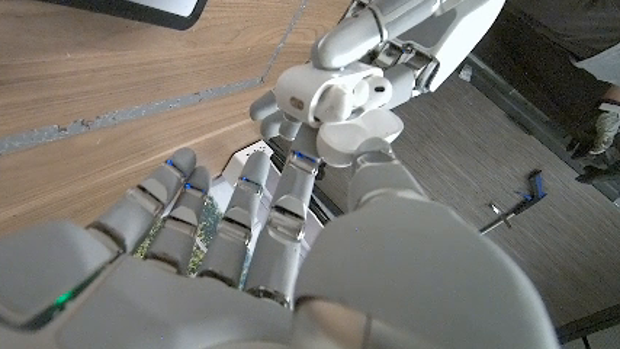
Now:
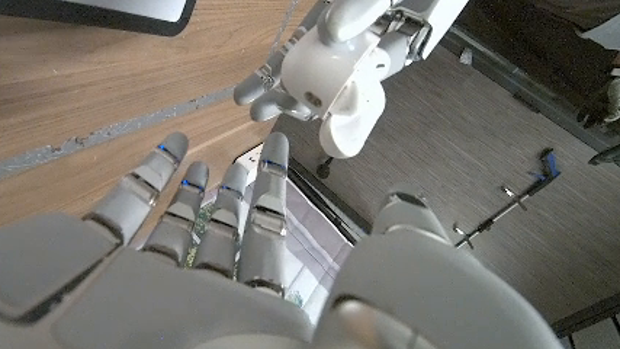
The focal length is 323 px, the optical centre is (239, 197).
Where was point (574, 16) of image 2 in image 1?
[570, 44]
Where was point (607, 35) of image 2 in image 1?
[600, 67]
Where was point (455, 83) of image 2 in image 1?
[452, 98]
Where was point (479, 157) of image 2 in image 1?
[470, 173]
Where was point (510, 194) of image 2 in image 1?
[497, 211]
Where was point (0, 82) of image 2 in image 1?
[16, 60]
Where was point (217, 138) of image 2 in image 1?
[216, 132]
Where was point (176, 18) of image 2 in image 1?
[188, 13]
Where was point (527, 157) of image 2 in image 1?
[516, 177]
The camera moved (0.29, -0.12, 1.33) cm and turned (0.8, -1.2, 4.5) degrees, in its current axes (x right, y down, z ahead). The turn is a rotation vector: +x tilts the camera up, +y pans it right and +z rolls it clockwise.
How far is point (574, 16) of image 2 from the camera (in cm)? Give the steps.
Match in image 1: (570, 44)
Lens distortion: small, but non-square pixels can throw off triangulation
Depth ≈ 104.2 cm
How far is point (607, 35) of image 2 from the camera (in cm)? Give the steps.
Match in image 1: (600, 67)
Lens distortion: small, but non-square pixels can throw off triangulation
Depth ≈ 100.2 cm
